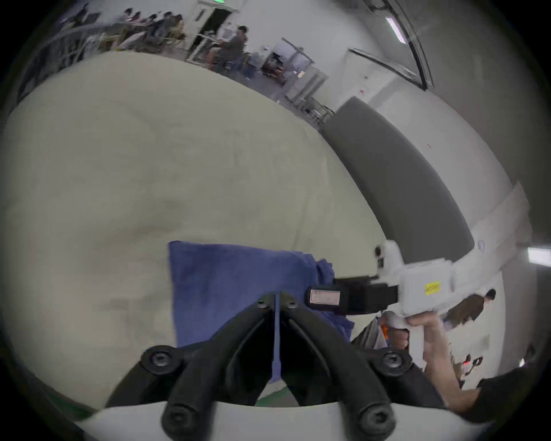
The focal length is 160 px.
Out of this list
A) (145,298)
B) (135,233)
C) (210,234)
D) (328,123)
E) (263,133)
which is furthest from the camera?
(328,123)

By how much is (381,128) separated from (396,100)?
7955mm

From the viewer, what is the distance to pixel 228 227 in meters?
0.253

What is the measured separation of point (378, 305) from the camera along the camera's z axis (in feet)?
0.560

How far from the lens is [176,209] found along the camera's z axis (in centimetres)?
21.1

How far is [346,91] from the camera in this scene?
19.346 ft

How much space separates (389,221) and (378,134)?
62.8cm

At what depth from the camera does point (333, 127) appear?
1.246 meters

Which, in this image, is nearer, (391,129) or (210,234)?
(210,234)

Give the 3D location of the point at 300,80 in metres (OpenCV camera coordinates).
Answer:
(1.009, -5.649, 4.935)

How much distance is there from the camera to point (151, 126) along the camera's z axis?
0.819 ft

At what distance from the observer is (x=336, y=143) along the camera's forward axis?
48.01 inches

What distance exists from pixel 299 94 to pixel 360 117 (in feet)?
19.136

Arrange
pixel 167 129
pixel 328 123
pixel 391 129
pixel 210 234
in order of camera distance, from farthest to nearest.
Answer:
pixel 328 123 > pixel 391 129 > pixel 167 129 > pixel 210 234

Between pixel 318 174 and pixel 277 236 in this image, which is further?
pixel 318 174

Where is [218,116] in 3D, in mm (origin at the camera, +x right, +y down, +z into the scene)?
(-182, -331, 430)

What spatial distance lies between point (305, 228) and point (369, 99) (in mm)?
8493

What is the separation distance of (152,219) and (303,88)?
7046 millimetres

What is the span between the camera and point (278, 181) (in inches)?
16.60

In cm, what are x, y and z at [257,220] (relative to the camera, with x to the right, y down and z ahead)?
(-3.4, -0.1, 30.0)

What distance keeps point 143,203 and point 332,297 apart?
0.938 feet

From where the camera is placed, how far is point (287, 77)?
18.144 feet

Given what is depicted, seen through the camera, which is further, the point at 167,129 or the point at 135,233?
the point at 167,129
